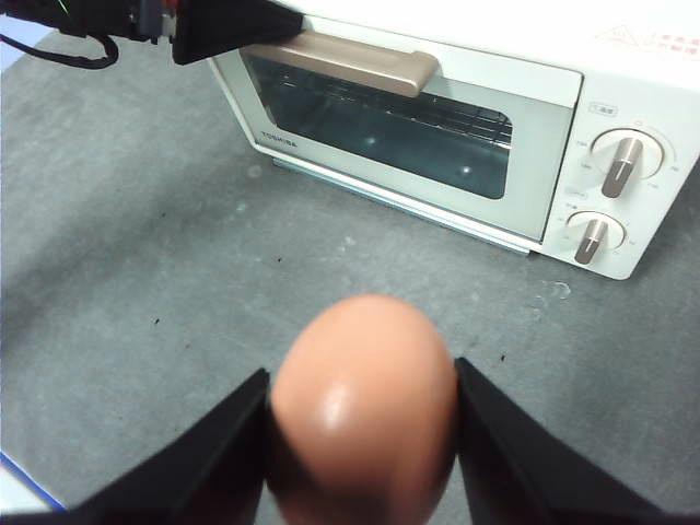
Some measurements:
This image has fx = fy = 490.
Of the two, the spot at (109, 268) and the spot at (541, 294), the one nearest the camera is the spot at (541, 294).
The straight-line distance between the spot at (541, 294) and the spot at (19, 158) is 24 inches.
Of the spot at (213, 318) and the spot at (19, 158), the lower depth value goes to the spot at (213, 318).
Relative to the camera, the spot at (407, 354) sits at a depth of 4 inches.
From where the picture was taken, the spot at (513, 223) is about 15 inches away.
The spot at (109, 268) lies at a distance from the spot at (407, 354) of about 18 inches.
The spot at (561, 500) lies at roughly 3 inches from the camera.
